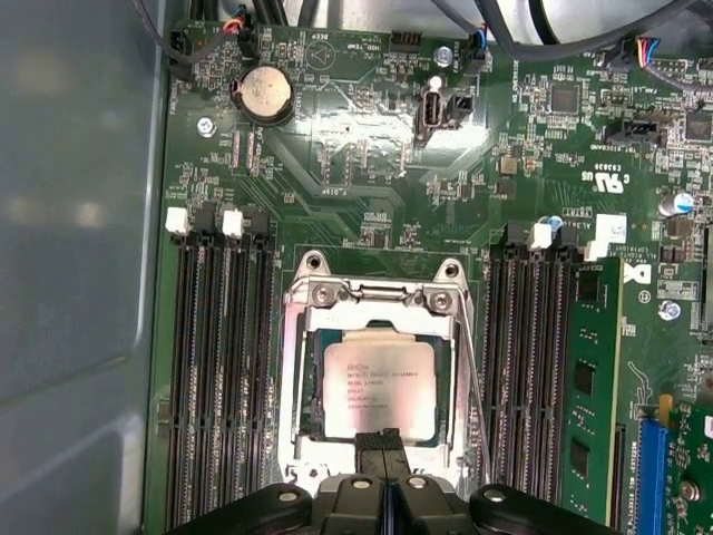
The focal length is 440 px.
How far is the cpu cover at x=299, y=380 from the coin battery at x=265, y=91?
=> roughly 114 millimetres
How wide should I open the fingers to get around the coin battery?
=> roughly 22 millimetres
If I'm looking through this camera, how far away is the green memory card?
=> roughly 163 millimetres
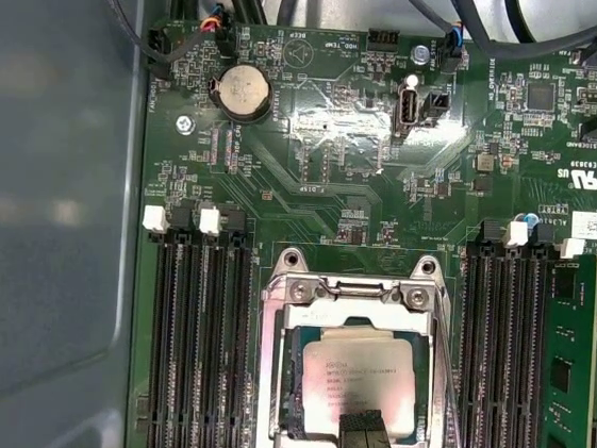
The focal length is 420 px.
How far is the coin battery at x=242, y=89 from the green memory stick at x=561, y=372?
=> roughly 163 millimetres
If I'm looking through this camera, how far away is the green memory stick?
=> roughly 156 millimetres
